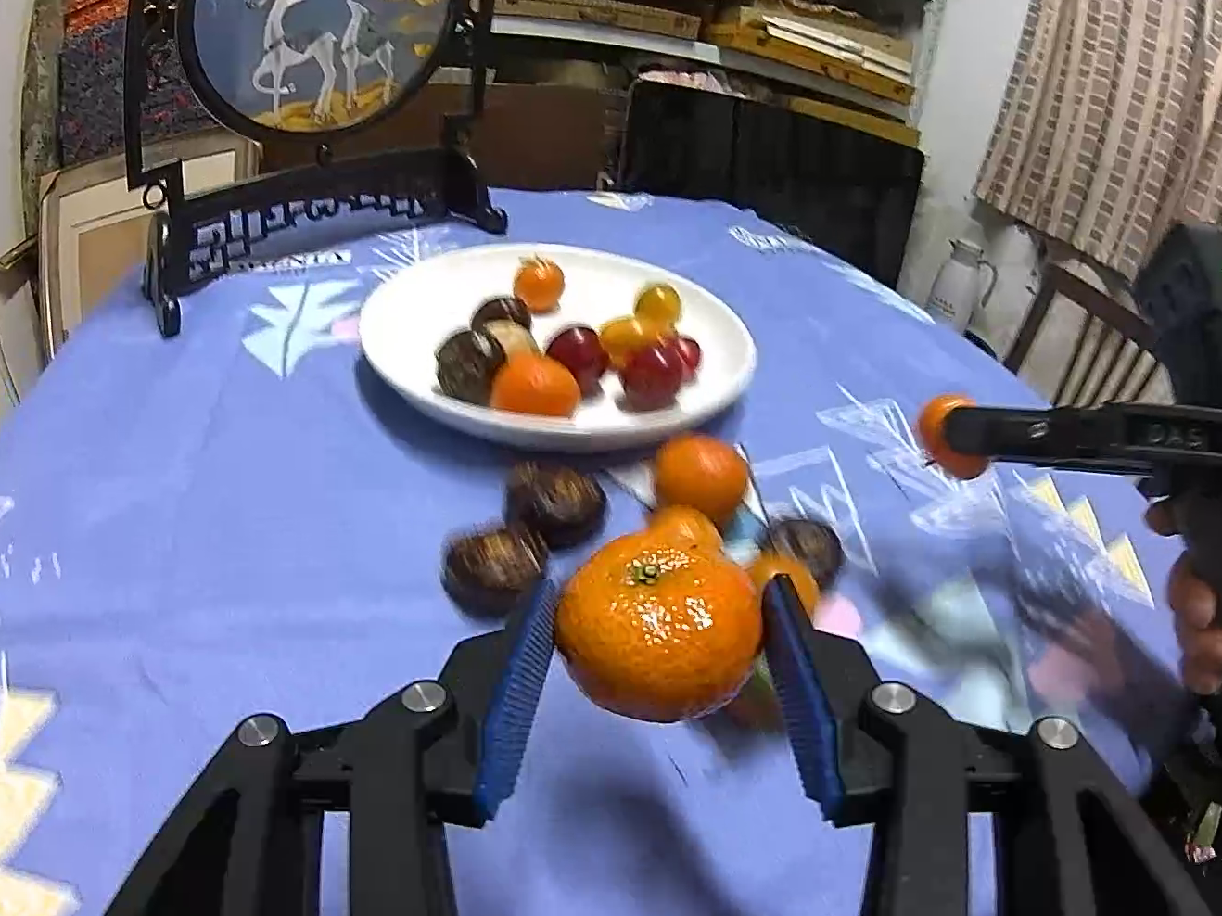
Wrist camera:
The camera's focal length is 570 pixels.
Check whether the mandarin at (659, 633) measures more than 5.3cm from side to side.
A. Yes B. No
B
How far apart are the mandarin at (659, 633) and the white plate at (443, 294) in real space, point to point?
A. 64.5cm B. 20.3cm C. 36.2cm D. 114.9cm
C
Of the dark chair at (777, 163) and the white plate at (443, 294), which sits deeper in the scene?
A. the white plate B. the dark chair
B
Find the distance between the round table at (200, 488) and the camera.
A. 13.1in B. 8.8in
B
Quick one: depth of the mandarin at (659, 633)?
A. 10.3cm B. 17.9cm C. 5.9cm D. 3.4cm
A
